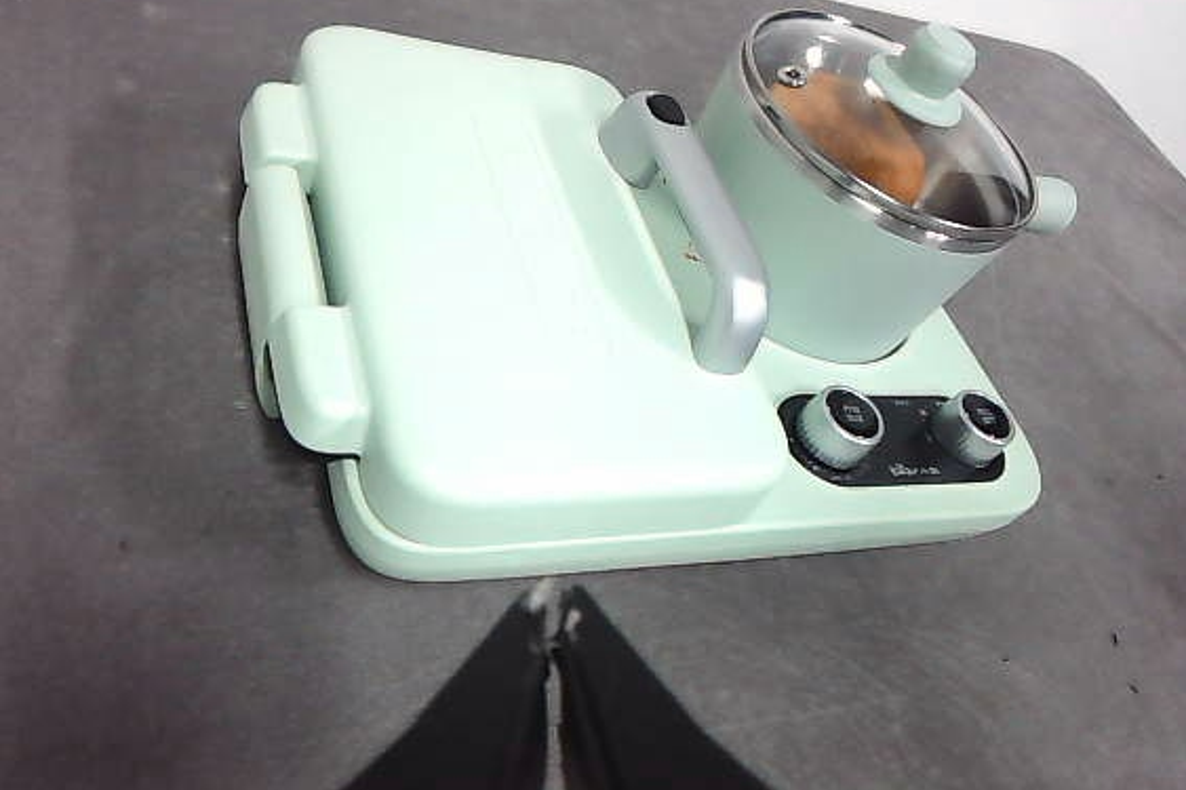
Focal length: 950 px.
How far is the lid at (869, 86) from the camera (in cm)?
45.7
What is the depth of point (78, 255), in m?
0.41
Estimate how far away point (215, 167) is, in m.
0.47
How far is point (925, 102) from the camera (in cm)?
42.8
